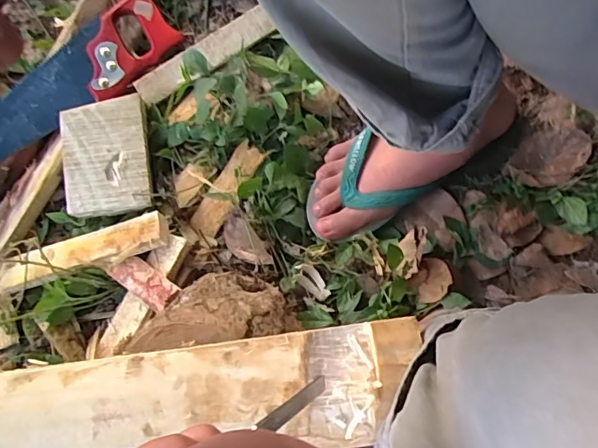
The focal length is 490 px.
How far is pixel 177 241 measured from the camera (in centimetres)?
54.8

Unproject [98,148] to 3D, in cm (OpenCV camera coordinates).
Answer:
(-23.0, -8.7, 56.5)

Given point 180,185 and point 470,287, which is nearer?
point 470,287

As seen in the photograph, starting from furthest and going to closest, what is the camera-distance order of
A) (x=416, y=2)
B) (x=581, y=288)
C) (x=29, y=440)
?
1. (x=581, y=288)
2. (x=29, y=440)
3. (x=416, y=2)

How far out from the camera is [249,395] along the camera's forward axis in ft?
1.18

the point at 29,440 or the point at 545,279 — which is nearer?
the point at 29,440

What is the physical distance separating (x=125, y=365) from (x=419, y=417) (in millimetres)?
214

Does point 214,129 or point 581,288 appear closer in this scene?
point 581,288

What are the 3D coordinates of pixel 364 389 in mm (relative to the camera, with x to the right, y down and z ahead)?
(49, 125, 371)

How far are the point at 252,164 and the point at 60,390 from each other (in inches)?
12.13

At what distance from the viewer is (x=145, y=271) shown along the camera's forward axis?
1.771 feet

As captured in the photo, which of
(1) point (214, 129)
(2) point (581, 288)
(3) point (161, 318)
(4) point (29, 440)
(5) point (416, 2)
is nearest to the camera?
(5) point (416, 2)

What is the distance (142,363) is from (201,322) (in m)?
0.06

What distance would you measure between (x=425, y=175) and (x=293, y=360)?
0.829 ft

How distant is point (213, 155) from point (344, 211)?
16.8 centimetres

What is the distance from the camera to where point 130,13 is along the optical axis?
0.64 meters

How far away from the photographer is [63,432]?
35.9cm

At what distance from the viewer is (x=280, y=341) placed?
369 millimetres

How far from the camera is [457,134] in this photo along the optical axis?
409 mm

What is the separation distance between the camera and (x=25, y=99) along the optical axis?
596 mm

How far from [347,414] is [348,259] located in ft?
0.62

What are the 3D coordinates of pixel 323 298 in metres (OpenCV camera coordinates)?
(0.026, 0.081, 0.533)

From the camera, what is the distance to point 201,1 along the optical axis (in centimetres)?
66.4
